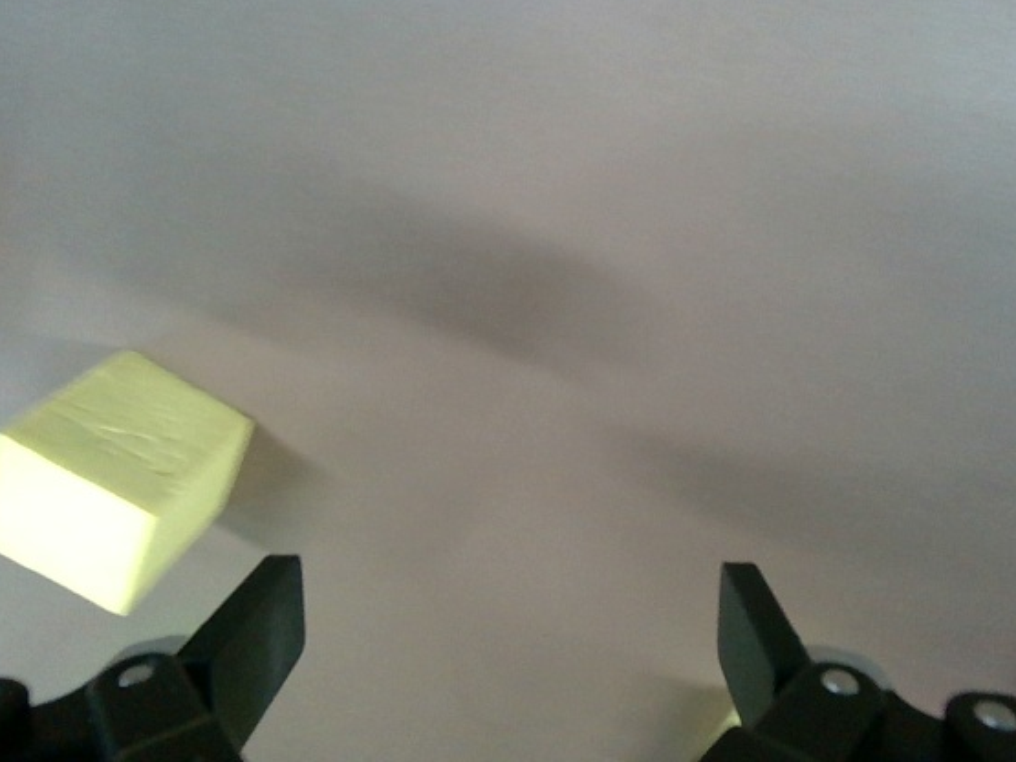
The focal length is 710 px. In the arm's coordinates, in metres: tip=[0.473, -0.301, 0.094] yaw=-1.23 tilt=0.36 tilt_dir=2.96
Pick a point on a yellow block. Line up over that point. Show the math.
Yellow block: at (114, 473)
Spot straight below the gripper: (579, 393)
Error right in the picture ≈ -0.155 m
Error up in the picture ≈ -0.016 m
Picture right, in the arm's axes = (cos(yaw), sin(yaw)) = (cos(-1.23), sin(-1.23)) = (0.334, -0.942)
Picture up, in the arm's axes = (-sin(yaw), cos(yaw)) = (0.942, 0.334)
Move = error right × picture right + error up × picture up = -0.155 × (0.334, -0.942) + (-0.016) × (0.942, 0.334) = (-0.067, 0.141) m
Target = tip + move = (0.473, -0.301) + (-0.067, 0.141) = (0.406, -0.160) m
Length of the move = √((-0.067)² + 0.141²) = 0.156 m
Lined up before the move (within 0.02 m)? 0.156 ≥ 0.02, so no
